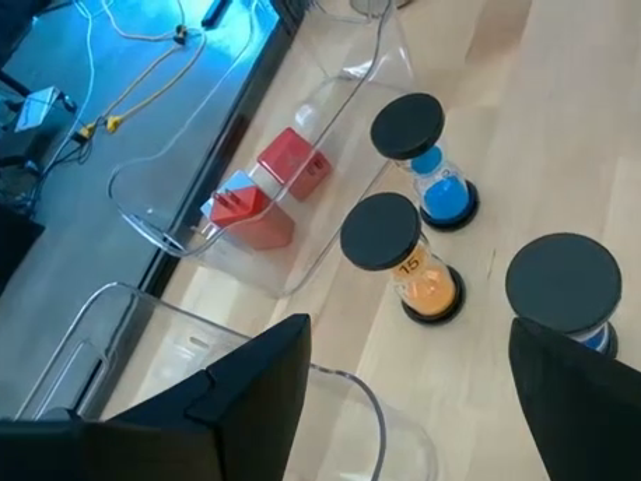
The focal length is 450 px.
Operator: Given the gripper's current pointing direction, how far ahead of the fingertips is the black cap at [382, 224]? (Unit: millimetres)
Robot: Approximately 142 millimetres
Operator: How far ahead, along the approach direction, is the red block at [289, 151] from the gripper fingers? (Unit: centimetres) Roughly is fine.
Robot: Approximately 33 centimetres
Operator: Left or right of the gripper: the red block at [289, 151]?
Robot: Left
